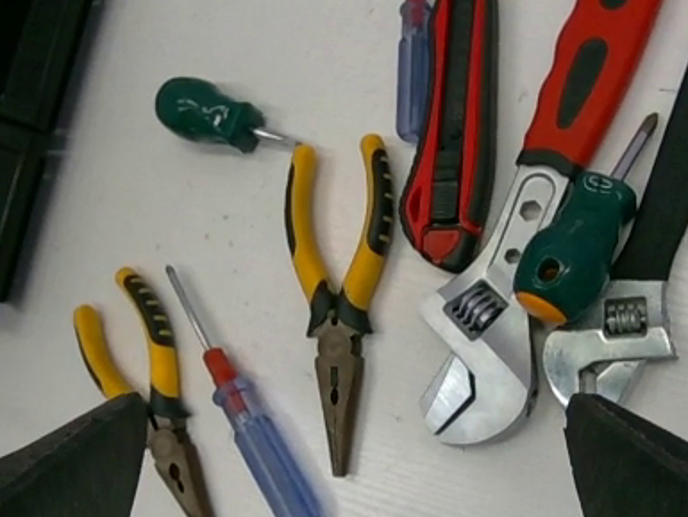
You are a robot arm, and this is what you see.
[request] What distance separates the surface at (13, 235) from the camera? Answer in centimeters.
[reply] 44.0
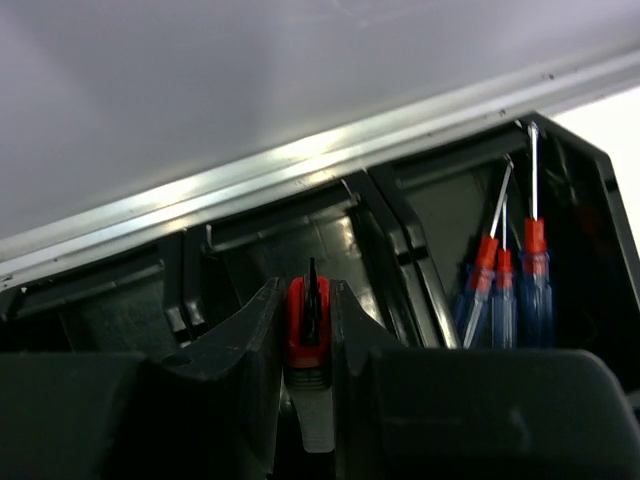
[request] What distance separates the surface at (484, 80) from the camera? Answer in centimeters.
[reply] 30.1
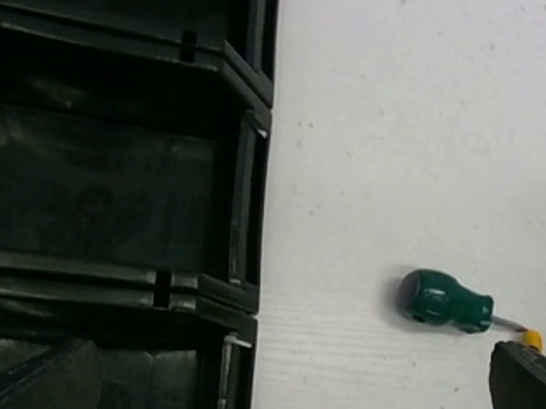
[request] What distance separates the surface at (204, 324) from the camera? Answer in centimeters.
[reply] 30.6
